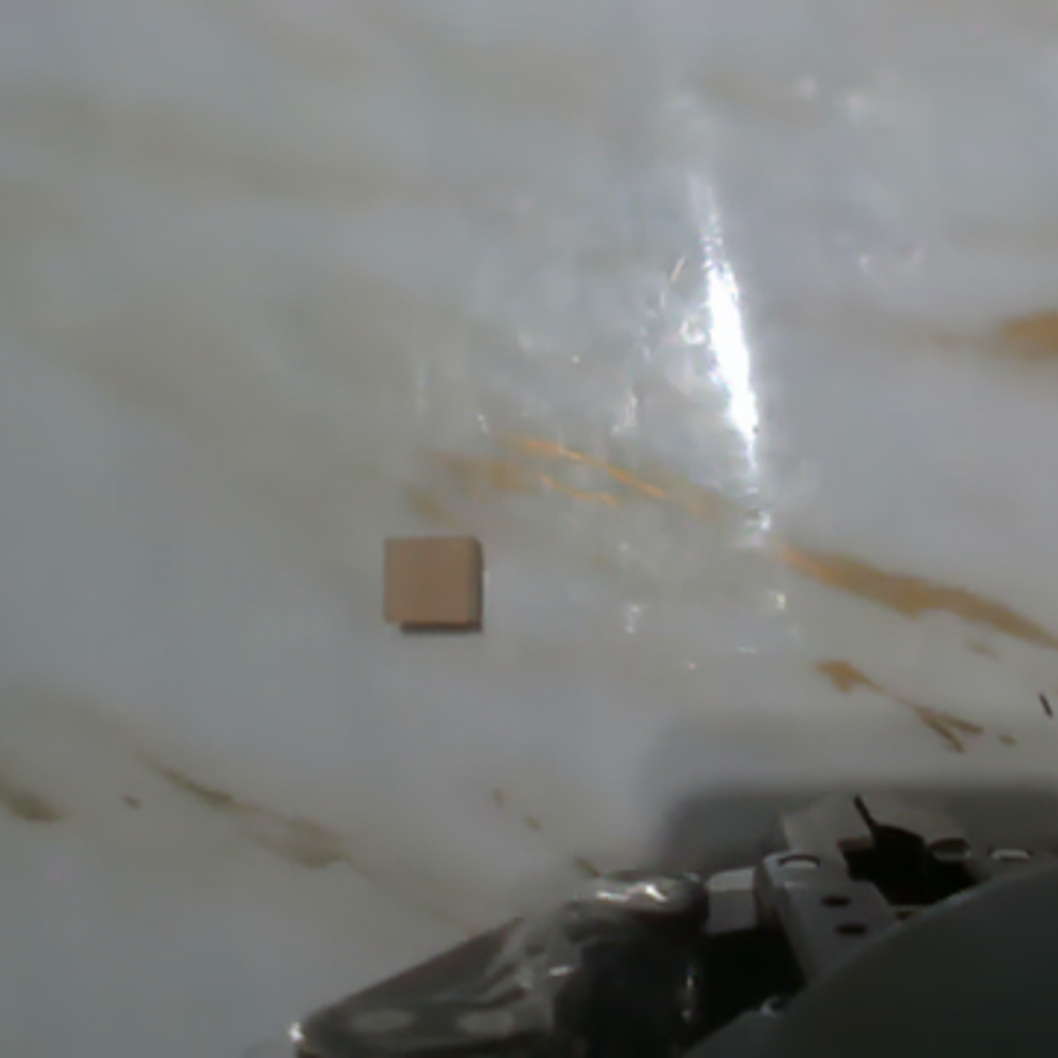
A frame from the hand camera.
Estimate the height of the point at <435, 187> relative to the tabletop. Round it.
It's 0.00 m up.
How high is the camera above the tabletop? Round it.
The camera is at 0.32 m.
